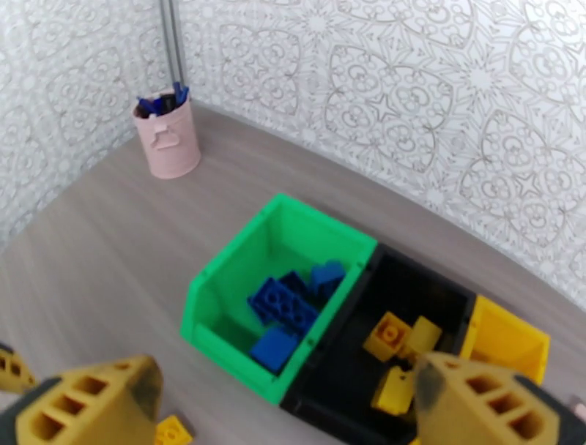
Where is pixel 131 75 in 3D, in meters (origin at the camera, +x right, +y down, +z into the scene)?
(-0.345, -0.326, 0.531)

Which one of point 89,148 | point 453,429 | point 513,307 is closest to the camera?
point 453,429

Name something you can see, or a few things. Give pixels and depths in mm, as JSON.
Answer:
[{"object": "green bin", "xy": [227, 271], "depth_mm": 296}]

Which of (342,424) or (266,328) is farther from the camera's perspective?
(266,328)

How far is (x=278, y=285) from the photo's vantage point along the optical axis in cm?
29.5

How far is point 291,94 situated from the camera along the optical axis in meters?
0.497

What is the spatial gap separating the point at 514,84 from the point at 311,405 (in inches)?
16.27

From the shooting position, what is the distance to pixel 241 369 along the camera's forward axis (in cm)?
25.6

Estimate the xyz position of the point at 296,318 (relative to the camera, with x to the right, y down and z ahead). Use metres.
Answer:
(0.005, 0.092, 0.295)

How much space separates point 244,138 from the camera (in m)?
0.531

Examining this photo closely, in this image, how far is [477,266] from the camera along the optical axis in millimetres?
369

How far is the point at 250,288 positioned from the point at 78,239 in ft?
0.939

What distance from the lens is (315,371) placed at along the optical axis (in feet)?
0.745

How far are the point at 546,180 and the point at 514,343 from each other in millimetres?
223

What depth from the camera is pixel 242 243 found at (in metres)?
0.298

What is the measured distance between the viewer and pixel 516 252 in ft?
1.289

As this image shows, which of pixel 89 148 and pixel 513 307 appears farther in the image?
pixel 89 148

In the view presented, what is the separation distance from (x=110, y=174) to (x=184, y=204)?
0.184 m
